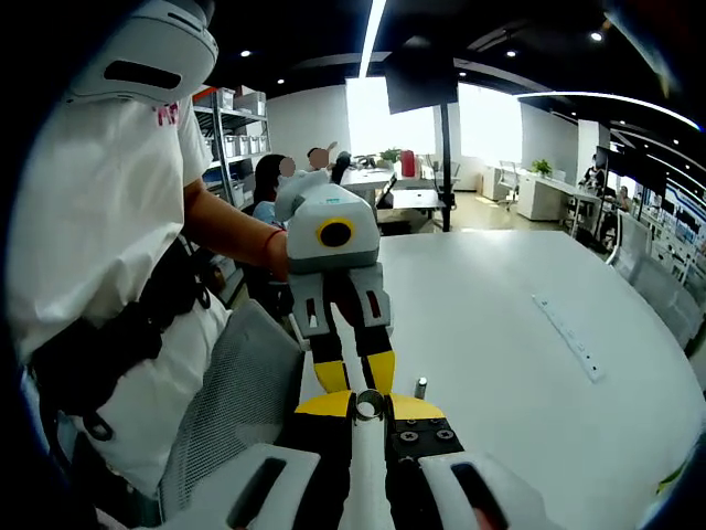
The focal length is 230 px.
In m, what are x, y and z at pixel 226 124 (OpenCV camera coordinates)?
(-1.626, -1.884, 1.974)

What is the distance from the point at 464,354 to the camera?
0.399 meters

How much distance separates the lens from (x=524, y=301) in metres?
0.496

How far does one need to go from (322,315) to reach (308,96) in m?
4.735

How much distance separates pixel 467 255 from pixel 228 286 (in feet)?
6.227

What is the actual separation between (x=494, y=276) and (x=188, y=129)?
30.50 inches

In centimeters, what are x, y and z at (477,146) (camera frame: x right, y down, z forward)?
(226.6, -268.1, 366.8)

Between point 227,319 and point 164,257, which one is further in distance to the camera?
point 227,319

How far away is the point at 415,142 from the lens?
145.55 inches

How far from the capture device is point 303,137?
12.051 feet

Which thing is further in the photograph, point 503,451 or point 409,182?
point 409,182

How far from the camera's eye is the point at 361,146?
3.780 meters

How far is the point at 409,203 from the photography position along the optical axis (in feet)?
3.101

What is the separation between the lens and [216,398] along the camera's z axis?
0.250 metres

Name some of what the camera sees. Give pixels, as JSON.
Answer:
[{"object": "seated person", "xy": [268, 182]}]

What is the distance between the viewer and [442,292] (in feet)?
1.857

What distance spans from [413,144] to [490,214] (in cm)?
189.7

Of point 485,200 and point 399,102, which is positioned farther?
point 485,200
